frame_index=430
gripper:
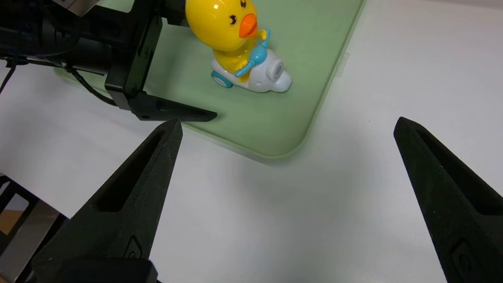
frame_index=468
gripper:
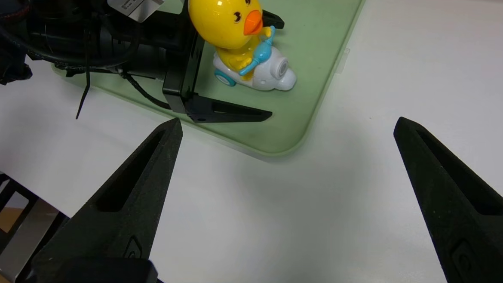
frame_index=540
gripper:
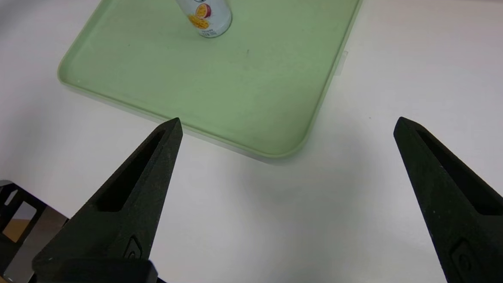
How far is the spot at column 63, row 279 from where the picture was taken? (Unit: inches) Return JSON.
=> {"estimate_in": 2.2}
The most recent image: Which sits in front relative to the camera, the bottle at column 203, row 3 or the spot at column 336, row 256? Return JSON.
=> {"estimate": "spot at column 336, row 256"}
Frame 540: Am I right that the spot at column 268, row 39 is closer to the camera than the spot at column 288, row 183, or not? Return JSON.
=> {"estimate": false}
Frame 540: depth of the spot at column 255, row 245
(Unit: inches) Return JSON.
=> {"estimate_in": 10.0}
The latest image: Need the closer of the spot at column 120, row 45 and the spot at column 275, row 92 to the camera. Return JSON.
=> {"estimate": "spot at column 275, row 92"}
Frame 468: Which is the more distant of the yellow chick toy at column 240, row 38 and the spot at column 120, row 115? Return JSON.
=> {"estimate": "spot at column 120, row 115"}
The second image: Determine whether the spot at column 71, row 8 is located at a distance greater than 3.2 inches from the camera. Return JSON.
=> {"estimate": true}
